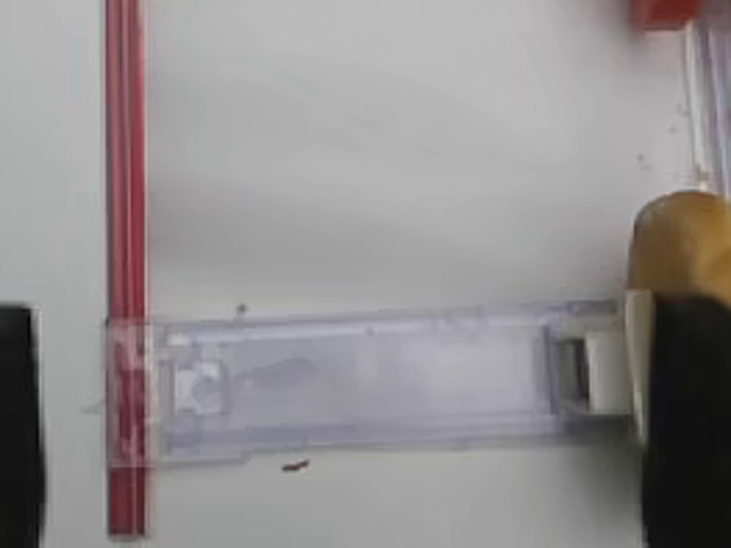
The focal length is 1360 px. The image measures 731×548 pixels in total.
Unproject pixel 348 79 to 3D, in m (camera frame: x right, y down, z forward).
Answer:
(-0.005, -0.055, 0.381)

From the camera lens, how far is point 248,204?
1.243 feet

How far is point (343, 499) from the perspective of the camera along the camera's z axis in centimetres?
37.7

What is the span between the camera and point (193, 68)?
0.380 meters

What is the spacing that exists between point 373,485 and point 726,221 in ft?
0.419

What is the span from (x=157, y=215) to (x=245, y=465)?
2.82 inches

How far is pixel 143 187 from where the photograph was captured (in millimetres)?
378

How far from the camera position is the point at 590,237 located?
38.1 cm

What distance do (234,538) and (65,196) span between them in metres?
0.103

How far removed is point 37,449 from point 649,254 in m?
0.231

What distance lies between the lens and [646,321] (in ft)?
1.086

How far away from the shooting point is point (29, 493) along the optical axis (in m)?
0.118

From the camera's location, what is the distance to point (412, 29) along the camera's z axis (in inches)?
15.03

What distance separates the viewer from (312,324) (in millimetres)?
378

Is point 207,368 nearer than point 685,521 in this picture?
No

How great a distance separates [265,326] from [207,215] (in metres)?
0.035

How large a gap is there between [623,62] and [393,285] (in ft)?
0.298

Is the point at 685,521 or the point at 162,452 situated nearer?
the point at 685,521

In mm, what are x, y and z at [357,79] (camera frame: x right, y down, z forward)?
(-2, -55, 381)

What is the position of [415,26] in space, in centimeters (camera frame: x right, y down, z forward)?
(1.4, -7.0, 38.2)
